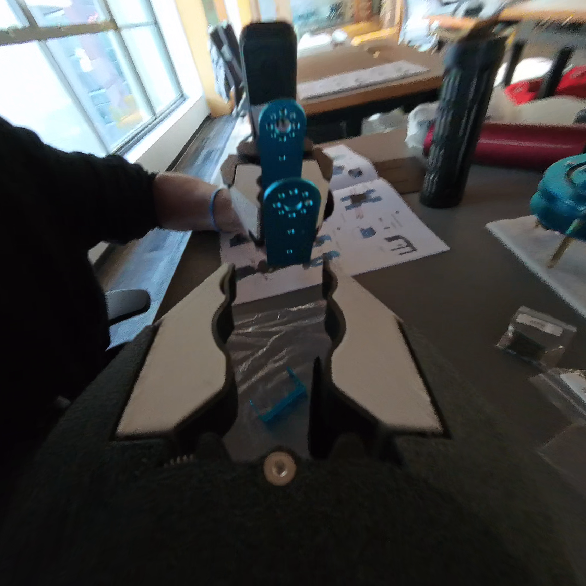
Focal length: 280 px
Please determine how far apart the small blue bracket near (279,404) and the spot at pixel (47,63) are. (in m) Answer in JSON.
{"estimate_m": 3.076}

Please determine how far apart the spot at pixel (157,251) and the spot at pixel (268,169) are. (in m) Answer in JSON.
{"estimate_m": 1.984}

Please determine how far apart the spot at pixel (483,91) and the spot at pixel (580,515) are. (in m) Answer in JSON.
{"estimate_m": 0.376}

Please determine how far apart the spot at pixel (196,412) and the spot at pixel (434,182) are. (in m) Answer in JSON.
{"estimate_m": 0.428}

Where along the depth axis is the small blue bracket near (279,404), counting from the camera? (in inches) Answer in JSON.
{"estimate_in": 8.7}

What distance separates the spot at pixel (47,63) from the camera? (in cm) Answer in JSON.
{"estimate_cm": 195.6}

